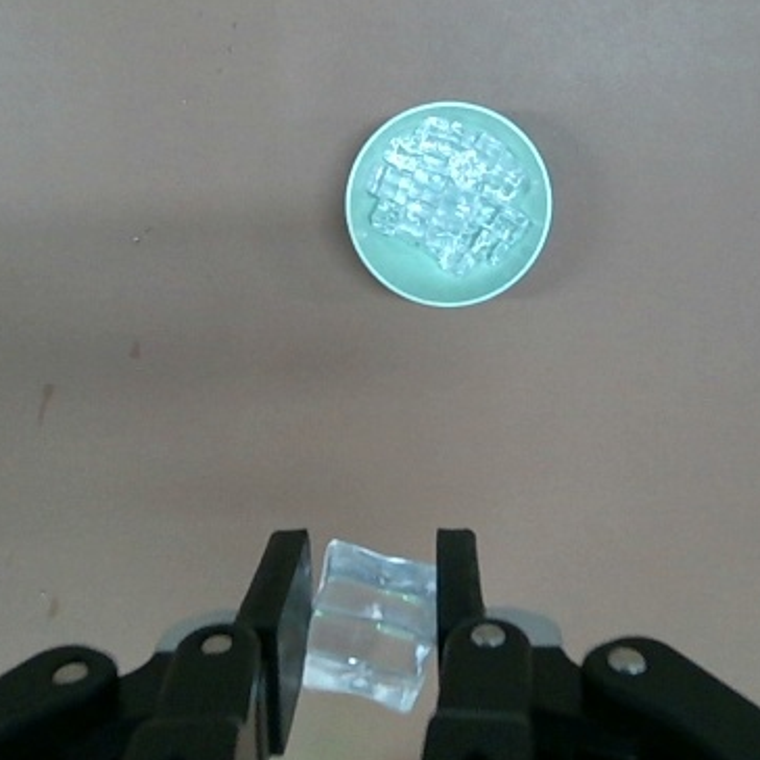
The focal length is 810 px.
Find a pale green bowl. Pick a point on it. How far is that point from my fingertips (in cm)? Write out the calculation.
Where the fingertips would meet: pixel (371, 573), depth ≈ 16.4 cm
Pale green bowl: pixel (399, 264), depth ≈ 55.8 cm
Ahead = object depth − fingertip depth = 55.8 − 16.4 = 39.4 cm
Right of the fingertips ≈ -0.6 cm
Down from the fingertips ≈ -7.0 cm
Straight-line distance = √(ahead² + right² + down²) = √(39.4² + (-0.6)² + (-7.0)²) = 40.0 cm
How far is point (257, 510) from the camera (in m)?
0.64
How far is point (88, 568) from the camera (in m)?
0.65
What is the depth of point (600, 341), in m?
0.60
